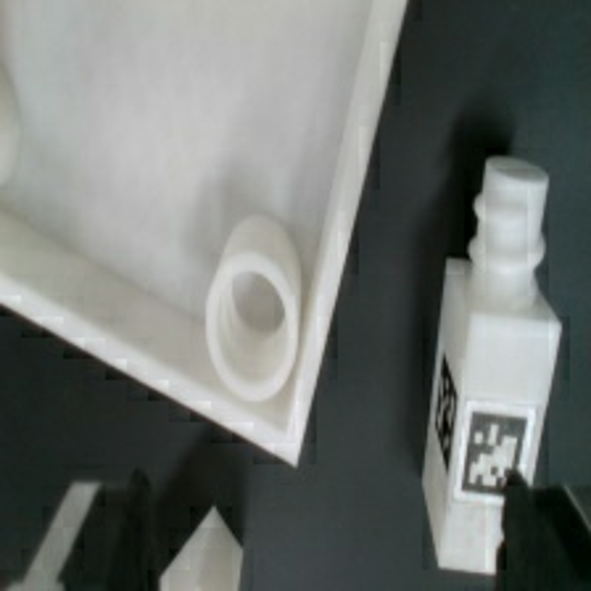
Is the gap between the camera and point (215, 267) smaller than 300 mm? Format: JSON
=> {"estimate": true}
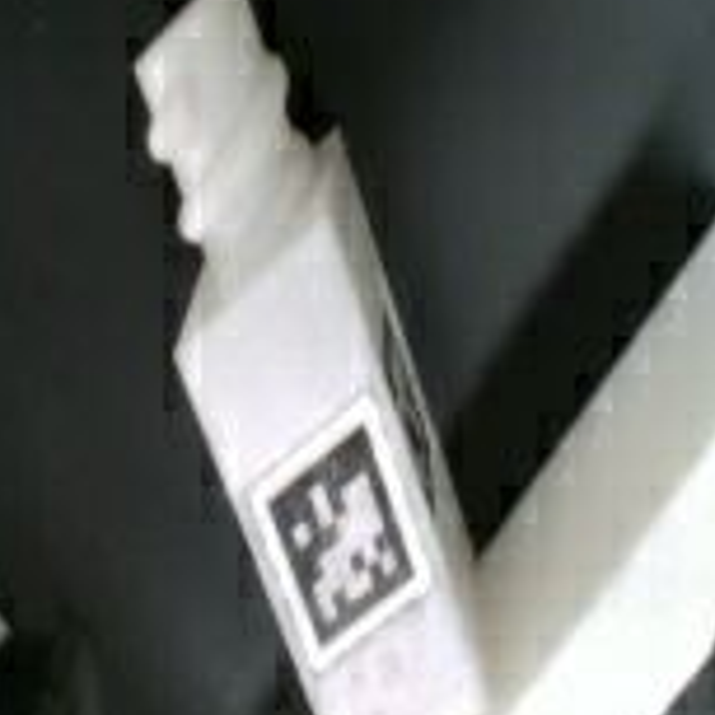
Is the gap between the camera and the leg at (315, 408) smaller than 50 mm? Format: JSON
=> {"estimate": false}
